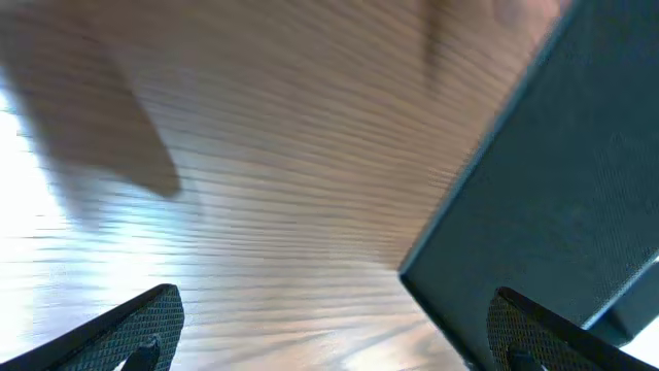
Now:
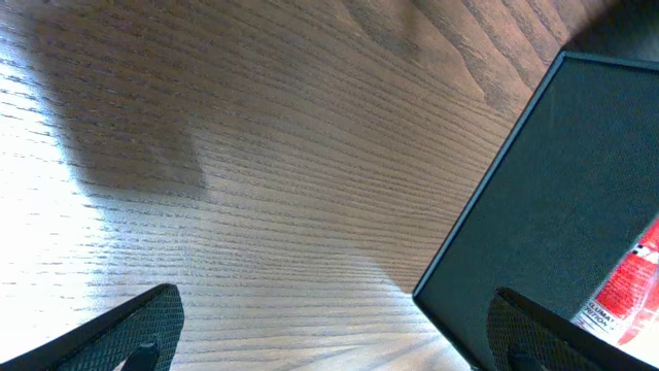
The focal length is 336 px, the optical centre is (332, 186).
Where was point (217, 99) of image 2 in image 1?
out of view
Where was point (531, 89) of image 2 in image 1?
[559, 6]
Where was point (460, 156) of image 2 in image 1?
[458, 96]
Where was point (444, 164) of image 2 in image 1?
[436, 107]
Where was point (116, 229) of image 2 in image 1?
out of view
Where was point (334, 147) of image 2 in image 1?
[271, 73]
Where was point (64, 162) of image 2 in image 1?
out of view
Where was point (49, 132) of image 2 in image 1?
out of view
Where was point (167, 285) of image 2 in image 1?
on the gripper
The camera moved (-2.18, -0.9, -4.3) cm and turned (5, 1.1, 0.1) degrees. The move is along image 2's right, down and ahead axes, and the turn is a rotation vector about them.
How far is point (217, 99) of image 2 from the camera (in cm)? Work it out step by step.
Same point in image 1: out of view, so can't triangulate
Depth ≈ 11.6 cm
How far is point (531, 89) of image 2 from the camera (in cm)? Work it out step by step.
Same point in image 1: (559, 6)
Lens distortion: small
Corrected for the turn = (559, 6) rotated by (-5, -1.1, -0.1) degrees = (540, 44)
Shift in y = 44 - 89 = -45 px
Pixels from centre = 44 - 186 = -142 px
Depth = (focal length · move down - pixels from centre · move ahead) / shift = (336 · (-0.9) - (-142) · (-4.3)) / (-45) = (-302.4 - 610.6) / (-45) = -913 / (-45) = 20.3 cm
